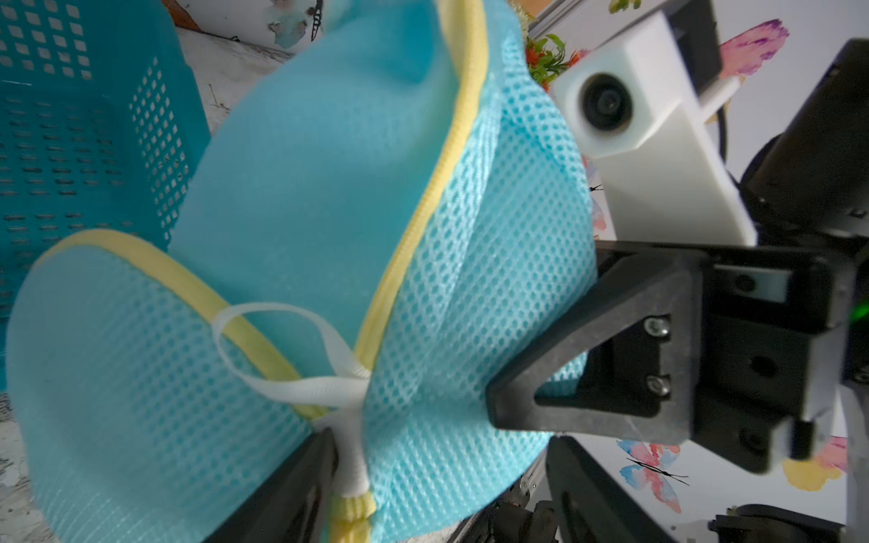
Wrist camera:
Is it the rigid teal plastic basket seen at (104, 127) or the white ribbon seen at (348, 394) that's closer to the gripper fingers?
white ribbon

how far is the laundry bag seen at (393, 127) off the gripper centerline, left or right in mm? Number only. Positive means left.
12

What's the vertical misalignment between the gripper heading and the laundry bag seen at (393, 127), seen in the wrist cam in mm? Number only. Count down as positive.
-85

